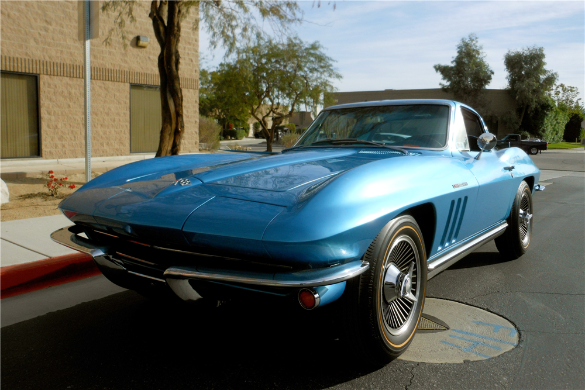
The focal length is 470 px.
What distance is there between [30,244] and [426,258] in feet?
13.4

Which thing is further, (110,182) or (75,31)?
(75,31)

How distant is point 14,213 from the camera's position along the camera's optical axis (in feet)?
21.5

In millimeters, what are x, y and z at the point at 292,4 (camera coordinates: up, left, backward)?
(3872, -6, -9539)

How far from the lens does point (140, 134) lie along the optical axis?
47.4 ft

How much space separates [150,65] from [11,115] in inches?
167

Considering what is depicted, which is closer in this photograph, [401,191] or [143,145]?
[401,191]

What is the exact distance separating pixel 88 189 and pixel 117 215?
2.26 feet

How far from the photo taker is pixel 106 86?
13266 mm

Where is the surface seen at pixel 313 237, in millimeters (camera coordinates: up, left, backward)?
(-182, -89, -2002)

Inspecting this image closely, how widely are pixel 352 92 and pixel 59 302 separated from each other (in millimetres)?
49426

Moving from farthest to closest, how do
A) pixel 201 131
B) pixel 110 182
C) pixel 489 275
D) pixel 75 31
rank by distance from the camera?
1. pixel 201 131
2. pixel 75 31
3. pixel 489 275
4. pixel 110 182

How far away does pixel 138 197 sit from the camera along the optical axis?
2.62 metres

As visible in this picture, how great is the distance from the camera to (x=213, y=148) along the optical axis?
66.6ft

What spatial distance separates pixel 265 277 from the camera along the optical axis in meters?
2.04

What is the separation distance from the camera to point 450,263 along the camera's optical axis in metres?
3.27

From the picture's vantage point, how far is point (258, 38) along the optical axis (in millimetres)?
10727

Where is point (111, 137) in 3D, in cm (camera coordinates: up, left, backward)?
(167, 522, -1354)

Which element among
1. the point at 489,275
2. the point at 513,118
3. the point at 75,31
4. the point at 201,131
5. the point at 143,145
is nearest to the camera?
the point at 489,275

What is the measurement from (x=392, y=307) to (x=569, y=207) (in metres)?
7.56

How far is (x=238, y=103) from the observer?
22766mm

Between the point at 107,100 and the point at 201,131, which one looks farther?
the point at 201,131

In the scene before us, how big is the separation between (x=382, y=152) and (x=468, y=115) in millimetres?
1387
